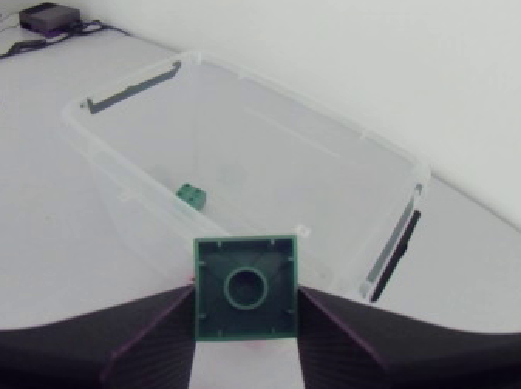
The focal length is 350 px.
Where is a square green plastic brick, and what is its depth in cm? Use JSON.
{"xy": [243, 264], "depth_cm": 10.7}
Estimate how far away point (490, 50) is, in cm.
38.8
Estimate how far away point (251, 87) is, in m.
0.354
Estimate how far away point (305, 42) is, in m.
0.568
